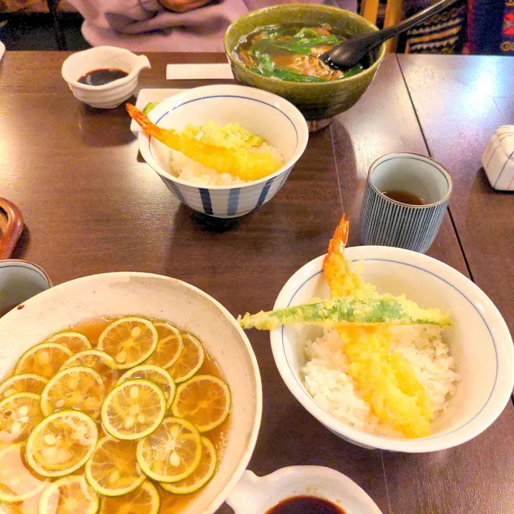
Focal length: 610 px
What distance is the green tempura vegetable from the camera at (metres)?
0.399 m
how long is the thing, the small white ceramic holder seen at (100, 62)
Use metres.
0.085 m
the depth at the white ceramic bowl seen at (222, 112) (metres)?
0.545 m
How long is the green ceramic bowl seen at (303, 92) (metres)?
0.135 m
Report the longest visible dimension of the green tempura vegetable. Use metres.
0.137 m
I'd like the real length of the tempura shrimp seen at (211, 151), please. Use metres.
0.128 m
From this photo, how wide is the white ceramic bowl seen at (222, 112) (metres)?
0.141 m
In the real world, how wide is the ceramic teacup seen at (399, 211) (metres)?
0.063 m
